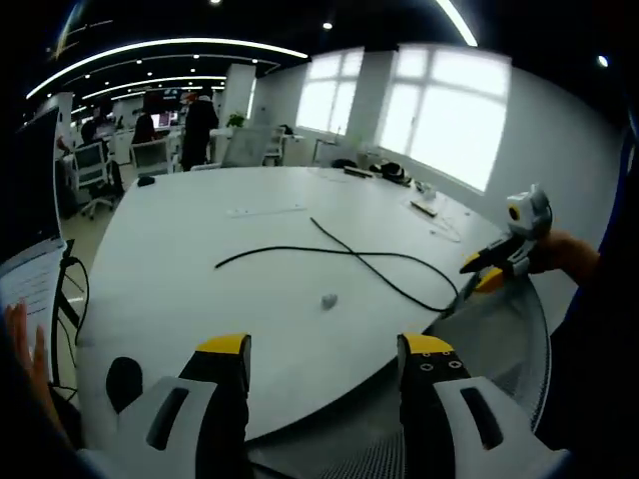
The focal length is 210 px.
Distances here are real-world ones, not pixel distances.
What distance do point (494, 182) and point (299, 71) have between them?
413.9 centimetres

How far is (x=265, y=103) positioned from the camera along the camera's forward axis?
4.41 metres

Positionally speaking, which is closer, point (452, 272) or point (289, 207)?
point (452, 272)

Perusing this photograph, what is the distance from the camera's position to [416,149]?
2.26 meters

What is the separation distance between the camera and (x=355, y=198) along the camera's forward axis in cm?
98.3

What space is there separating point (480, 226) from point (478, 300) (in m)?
1.19

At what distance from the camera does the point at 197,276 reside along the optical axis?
387 mm

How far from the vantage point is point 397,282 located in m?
0.50

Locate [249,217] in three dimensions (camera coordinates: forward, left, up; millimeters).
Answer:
(638, 218, 69)

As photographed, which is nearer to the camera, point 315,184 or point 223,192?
point 223,192

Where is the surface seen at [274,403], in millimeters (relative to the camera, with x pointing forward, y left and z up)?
(221, 62, -224)

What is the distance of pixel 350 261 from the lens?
54.3 centimetres

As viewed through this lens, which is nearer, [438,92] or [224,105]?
[438,92]

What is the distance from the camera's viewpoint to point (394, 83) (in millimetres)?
2207

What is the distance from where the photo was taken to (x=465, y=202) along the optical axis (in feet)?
6.23

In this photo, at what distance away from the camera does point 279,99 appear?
3.99 metres

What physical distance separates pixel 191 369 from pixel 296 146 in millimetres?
3485

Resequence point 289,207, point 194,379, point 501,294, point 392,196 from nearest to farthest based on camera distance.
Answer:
point 194,379, point 501,294, point 289,207, point 392,196

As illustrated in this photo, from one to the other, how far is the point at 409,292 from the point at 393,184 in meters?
1.18

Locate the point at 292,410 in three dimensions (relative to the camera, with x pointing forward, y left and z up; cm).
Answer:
(21.6, 3.7, -23.2)

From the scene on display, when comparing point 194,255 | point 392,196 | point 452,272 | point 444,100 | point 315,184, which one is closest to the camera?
point 194,255

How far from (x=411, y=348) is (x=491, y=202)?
2.41 meters

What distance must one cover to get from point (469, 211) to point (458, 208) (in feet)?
0.60
